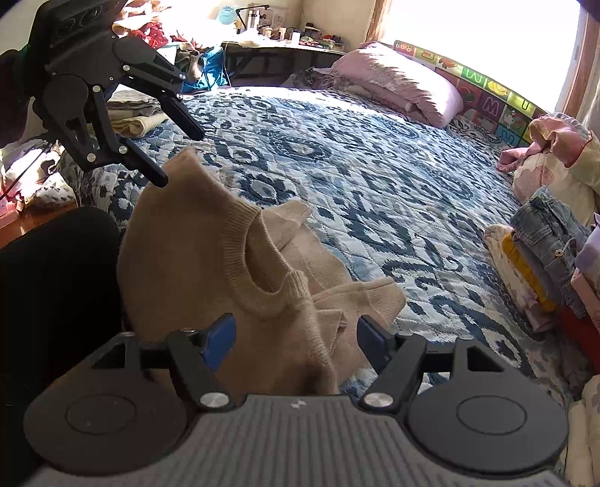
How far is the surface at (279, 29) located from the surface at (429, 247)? 2016 millimetres
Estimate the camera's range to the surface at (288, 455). 41 millimetres
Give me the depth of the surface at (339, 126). 828 millimetres
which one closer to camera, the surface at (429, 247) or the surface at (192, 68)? the surface at (429, 247)
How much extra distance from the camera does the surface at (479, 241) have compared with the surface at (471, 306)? 135 millimetres
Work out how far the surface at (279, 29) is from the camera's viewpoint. 1568 millimetres
